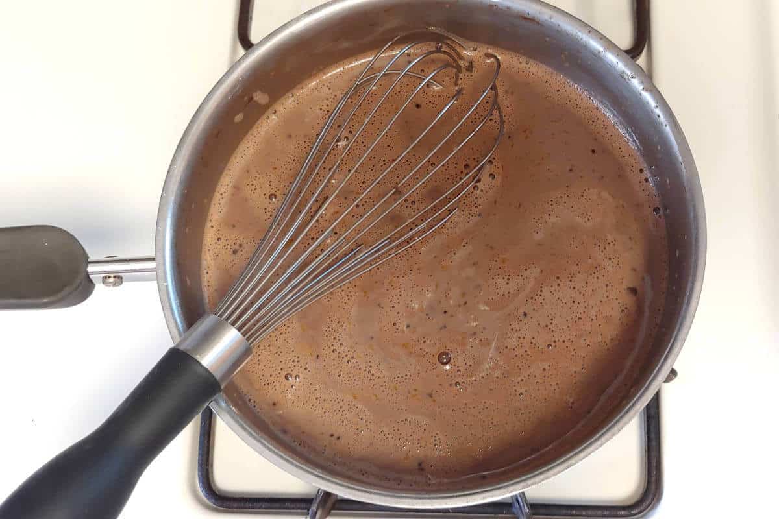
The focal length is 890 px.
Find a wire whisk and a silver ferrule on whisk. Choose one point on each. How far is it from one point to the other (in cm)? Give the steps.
Wire whisk: at (379, 195), depth ≈ 38.8 cm
Silver ferrule on whisk: at (217, 347), depth ≈ 31.3 cm
Gap in the image plane ≈ 8.2 cm
Depth gap = 38.8 - 31.3 = 7.5 cm
Total distance = sqrt(gap in the image plane^2 + depth gap^2) = sqrt(8.2^2 + 7.5^2) = 11.1 cm
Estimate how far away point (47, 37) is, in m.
0.430
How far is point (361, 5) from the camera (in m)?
0.363
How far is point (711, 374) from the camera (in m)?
0.384
